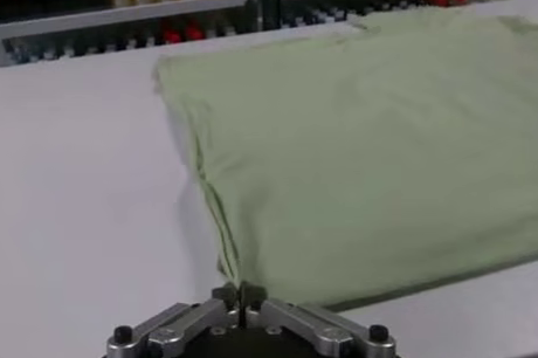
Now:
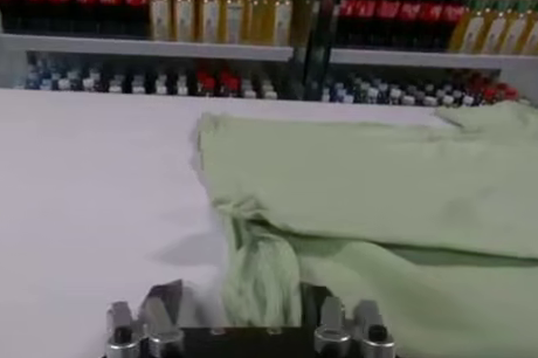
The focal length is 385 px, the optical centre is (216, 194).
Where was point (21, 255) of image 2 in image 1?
[34, 170]
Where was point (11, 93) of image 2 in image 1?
[0, 71]
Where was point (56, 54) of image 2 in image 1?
[30, 38]
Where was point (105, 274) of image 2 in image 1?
[92, 171]
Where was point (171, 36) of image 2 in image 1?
[131, 1]
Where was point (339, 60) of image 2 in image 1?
out of view
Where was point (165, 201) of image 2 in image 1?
[129, 123]
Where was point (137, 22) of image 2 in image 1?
out of view
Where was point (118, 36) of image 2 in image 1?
[83, 10]
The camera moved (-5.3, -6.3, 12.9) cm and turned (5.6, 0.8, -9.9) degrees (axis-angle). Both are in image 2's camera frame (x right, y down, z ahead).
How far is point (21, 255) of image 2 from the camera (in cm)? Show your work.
Match in image 1: (34, 170)
Lens distortion: small
Without the rotation = (34, 170) rotated by (-5.6, -0.8, 9.9) degrees = (32, 176)
Shift in y = 176 - 255 = -79 px
Pixels from centre = 176 - 194 = -18 px
Depth = (focal length · move down - pixels from centre · move ahead) / shift = (385 · (-6.3) - (-18) · 12.9) / (-79) = (-2425.5 - (-232.2)) / (-79) = -2193.3 / (-79) = 27.8 cm
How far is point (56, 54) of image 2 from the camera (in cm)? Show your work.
Match in image 1: (30, 38)
Lens distortion: small
Without the rotation = (30, 38) rotated by (-5.6, -0.8, 9.9) degrees = (56, 51)
Shift in y = 51 - 54 = -3 px, too small to triangulate
Estimated depth ≈ 135.7 cm
